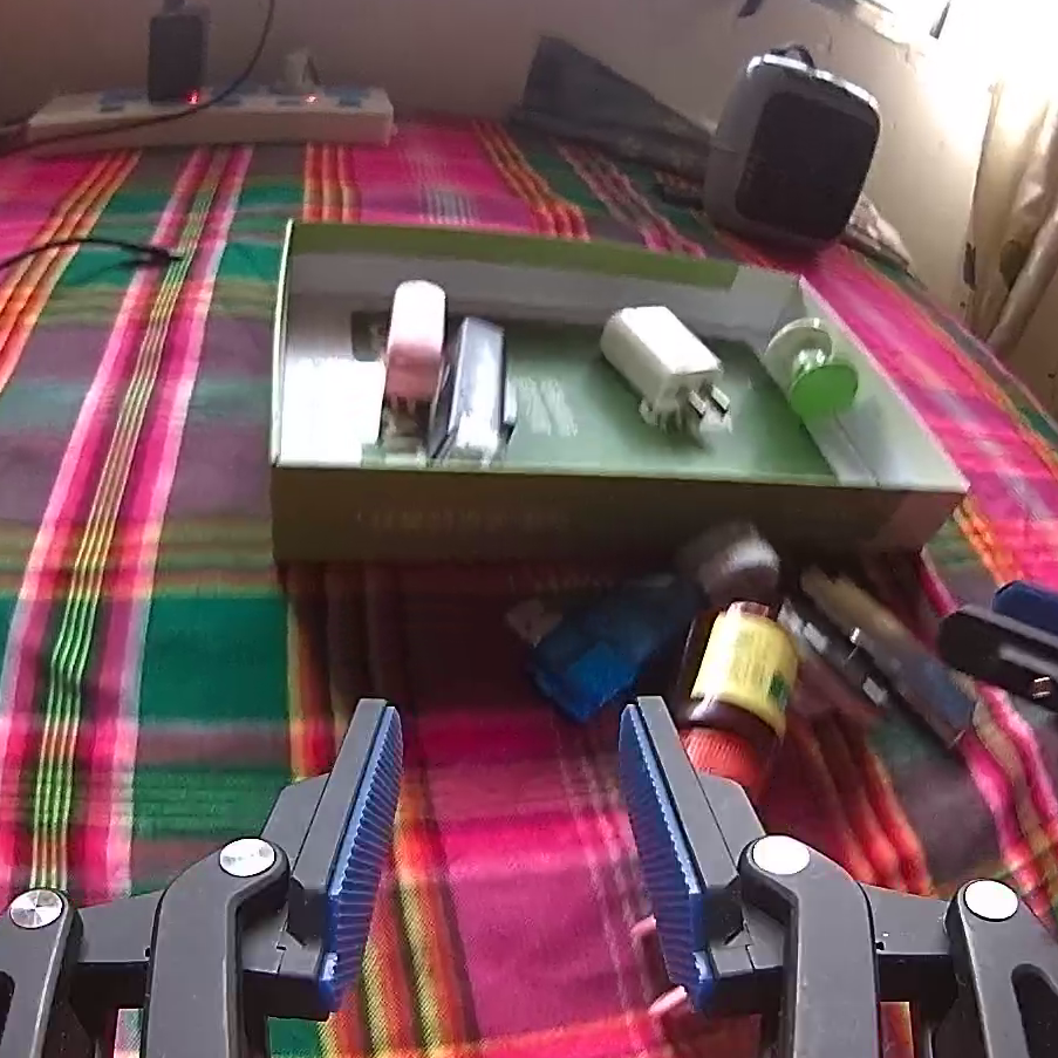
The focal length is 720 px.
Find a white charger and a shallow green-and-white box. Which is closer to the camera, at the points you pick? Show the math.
White charger: at (671, 373), depth ~ 25.8 cm
Shallow green-and-white box: at (587, 479), depth ~ 18.5 cm
Depths: 18.5 < 25.8
Answer: shallow green-and-white box
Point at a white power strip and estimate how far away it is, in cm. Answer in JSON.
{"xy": [333, 114], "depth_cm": 41.4}
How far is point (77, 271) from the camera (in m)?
0.268
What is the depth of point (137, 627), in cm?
16.6
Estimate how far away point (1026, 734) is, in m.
0.200
